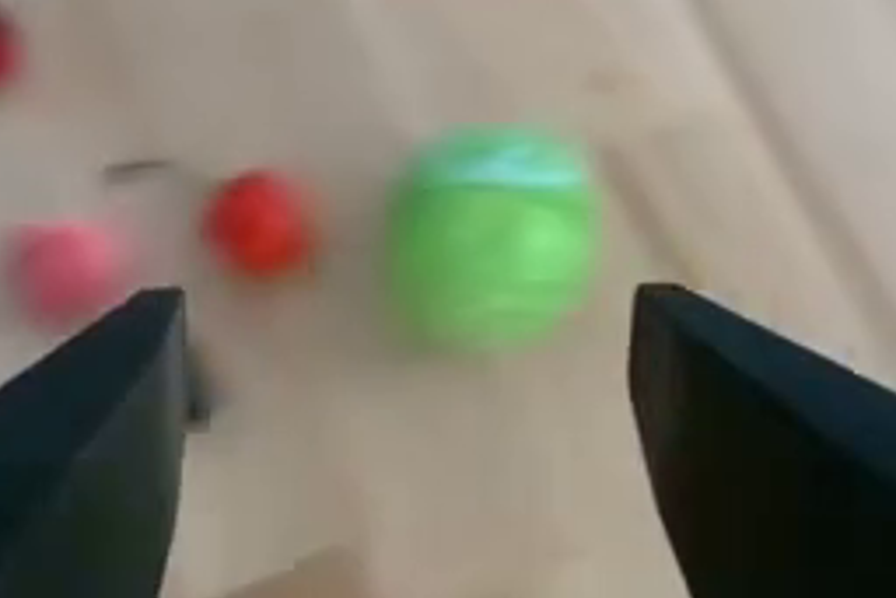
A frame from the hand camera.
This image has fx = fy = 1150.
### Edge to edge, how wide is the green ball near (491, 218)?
1.8 in.

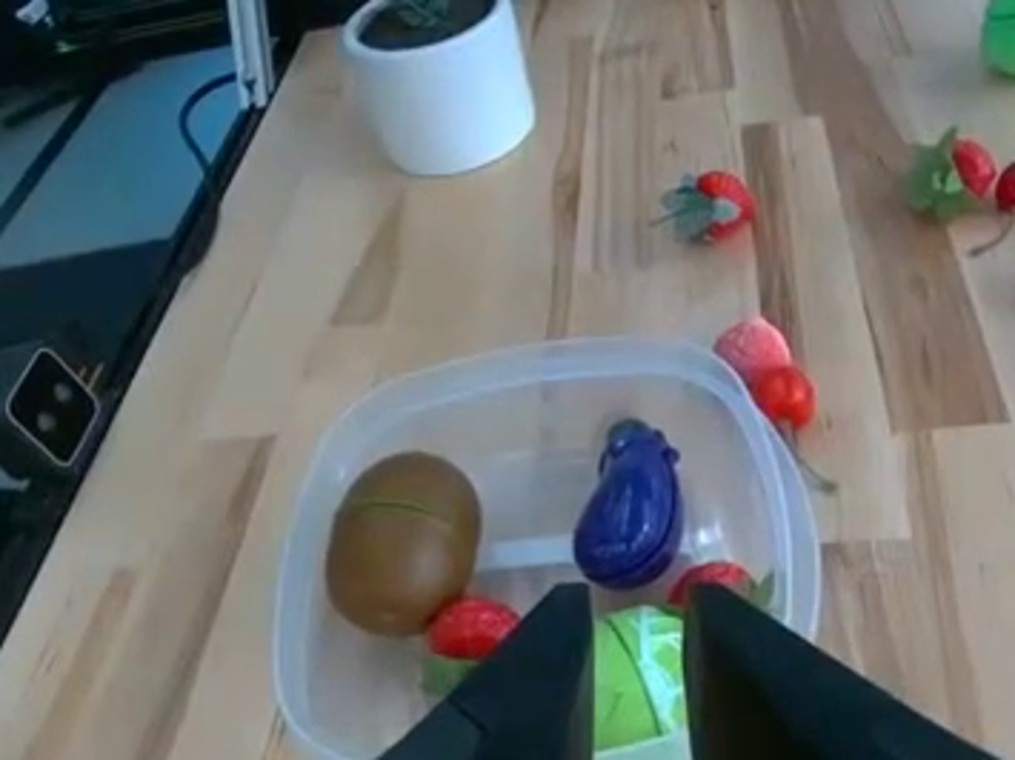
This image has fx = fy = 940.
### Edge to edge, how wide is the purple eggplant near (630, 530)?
1.2 in.

